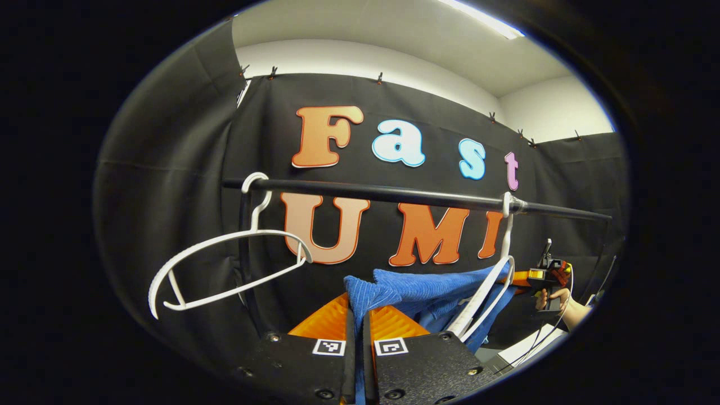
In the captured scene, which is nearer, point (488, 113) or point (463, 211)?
point (463, 211)

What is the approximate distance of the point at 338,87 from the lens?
26.06 inches

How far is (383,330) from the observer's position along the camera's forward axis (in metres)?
0.080

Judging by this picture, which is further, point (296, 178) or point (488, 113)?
point (488, 113)

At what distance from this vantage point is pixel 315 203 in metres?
0.620

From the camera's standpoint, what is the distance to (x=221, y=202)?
1.853 ft

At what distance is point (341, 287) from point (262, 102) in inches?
39.31

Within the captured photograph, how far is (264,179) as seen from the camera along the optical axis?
203mm

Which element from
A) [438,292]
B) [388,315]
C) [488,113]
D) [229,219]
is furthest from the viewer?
[488,113]

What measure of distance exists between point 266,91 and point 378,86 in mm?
547

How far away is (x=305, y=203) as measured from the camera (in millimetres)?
612

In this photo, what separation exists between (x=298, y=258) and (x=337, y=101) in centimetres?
71.0

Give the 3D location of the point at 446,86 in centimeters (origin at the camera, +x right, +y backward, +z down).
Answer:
(59.7, -85.8, -91.4)

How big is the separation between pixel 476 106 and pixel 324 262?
1.473 m

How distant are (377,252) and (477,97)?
1453 mm

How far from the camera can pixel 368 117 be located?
2.219ft

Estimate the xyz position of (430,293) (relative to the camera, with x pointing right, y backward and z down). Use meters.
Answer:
(0.064, -0.134, 0.089)

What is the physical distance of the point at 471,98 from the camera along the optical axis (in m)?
0.902

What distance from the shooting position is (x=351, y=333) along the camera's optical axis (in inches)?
2.94

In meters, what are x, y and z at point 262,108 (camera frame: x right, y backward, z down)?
(-0.431, -0.614, -0.492)

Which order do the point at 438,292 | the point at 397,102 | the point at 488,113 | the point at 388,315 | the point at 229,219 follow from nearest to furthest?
1. the point at 388,315
2. the point at 438,292
3. the point at 229,219
4. the point at 397,102
5. the point at 488,113

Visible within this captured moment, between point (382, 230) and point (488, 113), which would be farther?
point (488, 113)

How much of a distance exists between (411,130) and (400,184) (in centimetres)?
28.6
